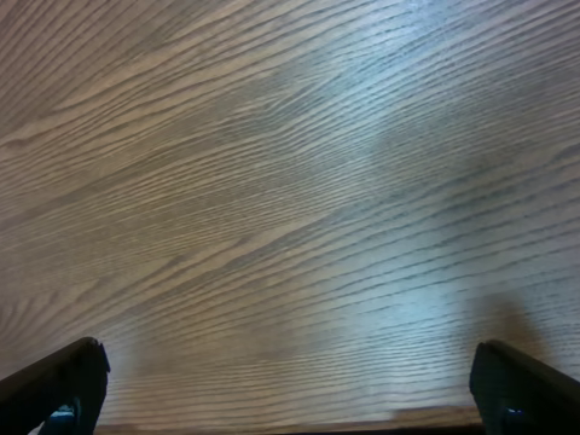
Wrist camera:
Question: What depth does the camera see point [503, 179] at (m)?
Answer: Approx. 0.251 metres

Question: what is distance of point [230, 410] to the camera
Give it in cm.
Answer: Approx. 40.3 centimetres

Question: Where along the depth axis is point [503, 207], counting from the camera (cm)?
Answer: Approx. 25.6 centimetres

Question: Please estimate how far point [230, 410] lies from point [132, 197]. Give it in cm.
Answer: Approx. 23.7 centimetres

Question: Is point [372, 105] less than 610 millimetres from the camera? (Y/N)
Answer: Y

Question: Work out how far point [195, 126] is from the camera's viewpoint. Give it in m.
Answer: Approx. 0.310 metres

